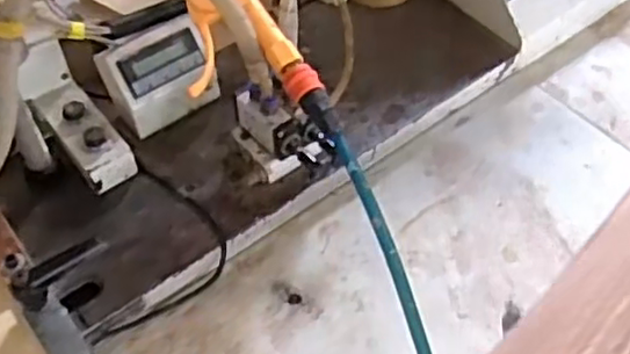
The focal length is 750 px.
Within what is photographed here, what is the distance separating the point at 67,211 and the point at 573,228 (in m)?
0.435

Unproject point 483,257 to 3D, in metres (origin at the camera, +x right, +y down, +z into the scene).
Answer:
(0.143, 0.068, 0.638)

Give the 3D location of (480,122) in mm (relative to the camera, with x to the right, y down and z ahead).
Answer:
(163, -53, 730)

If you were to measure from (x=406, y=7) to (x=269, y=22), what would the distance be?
0.267m

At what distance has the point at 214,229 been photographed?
0.629 m

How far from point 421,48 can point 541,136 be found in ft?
0.500

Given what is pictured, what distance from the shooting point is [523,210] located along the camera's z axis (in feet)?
2.170

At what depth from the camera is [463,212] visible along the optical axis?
2.181 ft

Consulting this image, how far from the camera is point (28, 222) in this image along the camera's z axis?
64.6 cm

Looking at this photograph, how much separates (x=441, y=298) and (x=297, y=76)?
0.214 meters

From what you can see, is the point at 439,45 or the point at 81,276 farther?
the point at 439,45

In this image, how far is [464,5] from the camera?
2.573 ft

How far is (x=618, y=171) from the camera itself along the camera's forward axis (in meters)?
0.673

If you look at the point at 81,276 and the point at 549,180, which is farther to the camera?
the point at 549,180

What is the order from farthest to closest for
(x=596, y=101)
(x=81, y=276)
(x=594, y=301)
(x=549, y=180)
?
(x=596, y=101)
(x=549, y=180)
(x=81, y=276)
(x=594, y=301)

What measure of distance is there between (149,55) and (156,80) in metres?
0.023

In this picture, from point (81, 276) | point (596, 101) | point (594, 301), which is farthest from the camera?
point (596, 101)

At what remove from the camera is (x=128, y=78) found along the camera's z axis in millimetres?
655

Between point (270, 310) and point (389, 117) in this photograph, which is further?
point (389, 117)

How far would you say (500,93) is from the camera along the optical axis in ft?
2.479

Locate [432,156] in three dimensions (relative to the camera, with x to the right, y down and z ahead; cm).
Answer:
(11.1, -2.0, 70.7)

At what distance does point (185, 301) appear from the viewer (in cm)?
62.6

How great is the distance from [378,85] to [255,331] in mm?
276
